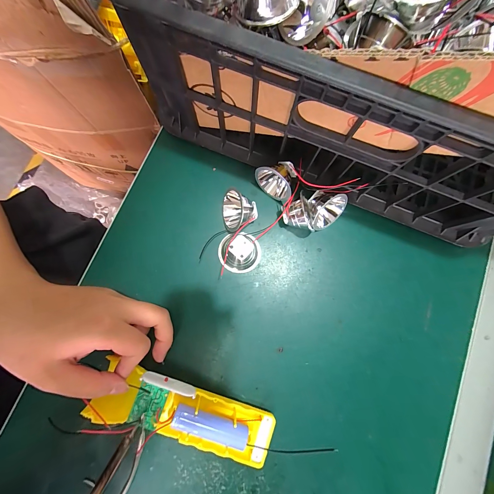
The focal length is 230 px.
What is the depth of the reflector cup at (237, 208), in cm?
25.0
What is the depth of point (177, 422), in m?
0.197
